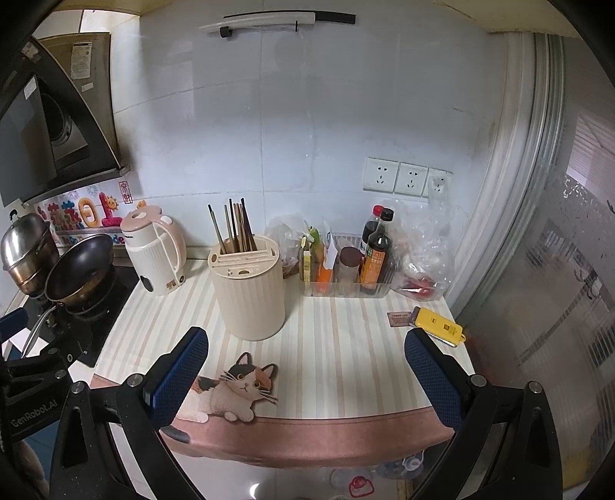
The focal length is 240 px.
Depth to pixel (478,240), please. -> 53.7 cm
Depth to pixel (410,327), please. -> 57.3 cm
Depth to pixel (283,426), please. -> 38.0 cm
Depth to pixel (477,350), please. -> 59.0 cm
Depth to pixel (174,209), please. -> 63.3 cm
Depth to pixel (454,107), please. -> 42.8 cm
